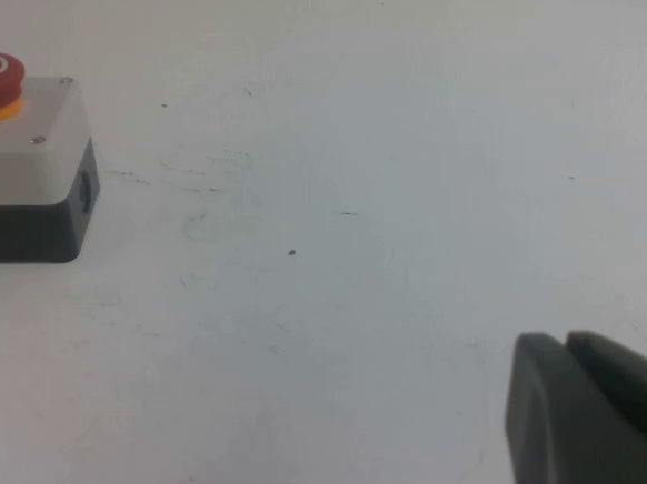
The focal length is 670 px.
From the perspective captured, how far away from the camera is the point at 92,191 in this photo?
0.355 meters

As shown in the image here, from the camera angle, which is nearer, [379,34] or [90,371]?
[90,371]

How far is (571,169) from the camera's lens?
406mm

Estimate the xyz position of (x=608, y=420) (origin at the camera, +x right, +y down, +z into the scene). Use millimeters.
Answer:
(32, 20, 77)

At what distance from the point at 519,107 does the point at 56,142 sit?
0.306m

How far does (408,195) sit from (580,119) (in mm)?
152

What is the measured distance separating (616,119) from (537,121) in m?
0.053

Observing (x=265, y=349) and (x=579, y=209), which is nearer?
(x=265, y=349)

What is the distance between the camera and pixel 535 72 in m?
0.507

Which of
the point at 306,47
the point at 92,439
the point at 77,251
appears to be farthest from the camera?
the point at 306,47

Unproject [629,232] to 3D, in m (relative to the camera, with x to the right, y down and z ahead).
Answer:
(0.160, -0.005, 0.359)

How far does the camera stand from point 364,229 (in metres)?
0.356

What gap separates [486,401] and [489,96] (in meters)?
0.271

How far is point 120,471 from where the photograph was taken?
9.41 inches

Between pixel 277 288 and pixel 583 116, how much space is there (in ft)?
0.859

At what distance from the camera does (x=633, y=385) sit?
0.090 m

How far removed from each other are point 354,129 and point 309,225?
106mm

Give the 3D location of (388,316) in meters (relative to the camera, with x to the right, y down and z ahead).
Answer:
(0.030, 0.034, 0.305)

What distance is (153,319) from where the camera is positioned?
299mm

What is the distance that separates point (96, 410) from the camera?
0.259 metres

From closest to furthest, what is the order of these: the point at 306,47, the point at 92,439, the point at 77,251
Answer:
the point at 92,439
the point at 77,251
the point at 306,47

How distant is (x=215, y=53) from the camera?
0.516 metres

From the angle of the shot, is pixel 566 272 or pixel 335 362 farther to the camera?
pixel 566 272
